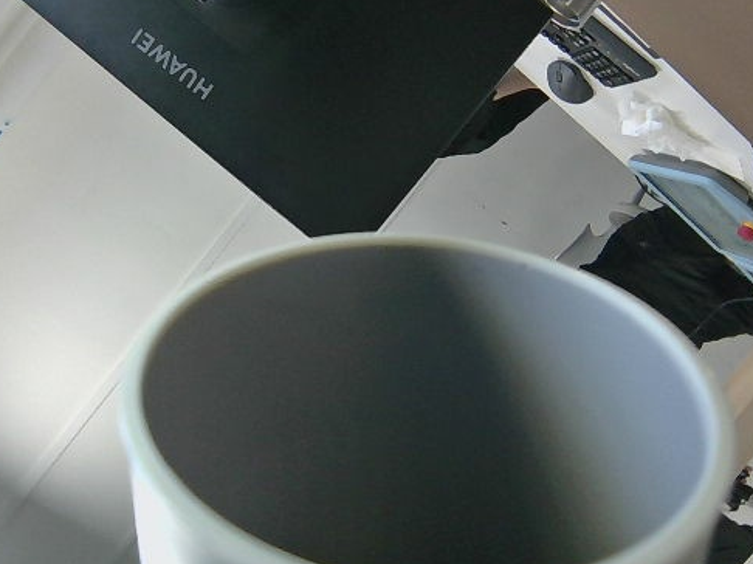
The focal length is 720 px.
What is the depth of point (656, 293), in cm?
179.3
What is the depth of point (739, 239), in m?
1.247
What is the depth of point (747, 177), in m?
1.065
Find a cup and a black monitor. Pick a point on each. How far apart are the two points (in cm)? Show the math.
Cup: pixel (354, 406), depth ≈ 15.1 cm
Black monitor: pixel (358, 34), depth ≈ 69.9 cm
Offset in the image plane ≈ 21.1 cm
Depth offset = 69.9 - 15.1 = 54.8 cm
Straight-line distance = √(offset in the image plane² + depth offset²) = √(21.1² + 54.8²) = 58.7 cm
